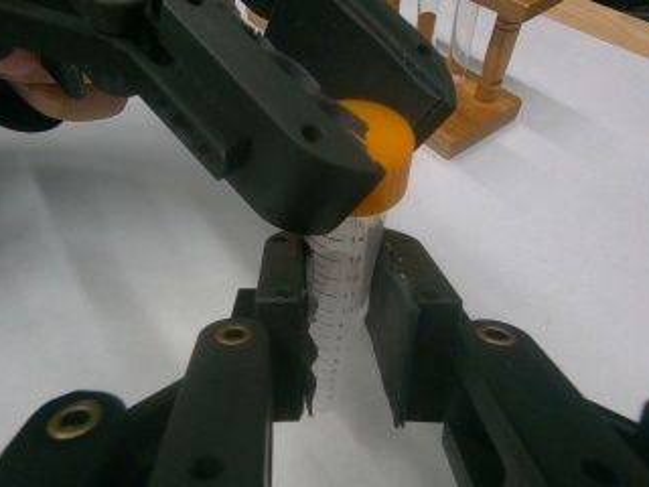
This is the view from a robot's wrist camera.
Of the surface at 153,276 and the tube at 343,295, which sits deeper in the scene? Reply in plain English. Farther: the surface at 153,276
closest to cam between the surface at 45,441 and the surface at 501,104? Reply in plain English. The surface at 45,441 is closest.
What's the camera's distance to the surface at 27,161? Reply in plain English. Around 0.284m.
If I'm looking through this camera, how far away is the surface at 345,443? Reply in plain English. It's roughly 0.182m from the lens.
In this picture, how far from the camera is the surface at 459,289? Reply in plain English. Estimated at 0.227m.
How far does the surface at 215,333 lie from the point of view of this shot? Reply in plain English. It's 0.070m away.
